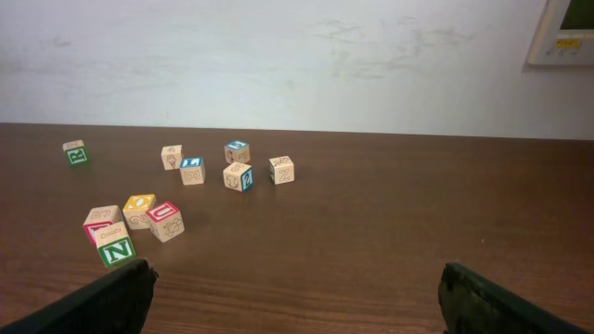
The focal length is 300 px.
Splitting the picture with one vertical line so the yellow-faced cube at pixel (141,202) and the pale tan block at pixel (281,163) land on different sides, which side gets the yellow-faced cube at pixel (141,202): left or right?

left

If the photo were rotated a quarter turn clockwise, would the yellow-faced cube at pixel (141,202) end up nearer the bottom or top?

top

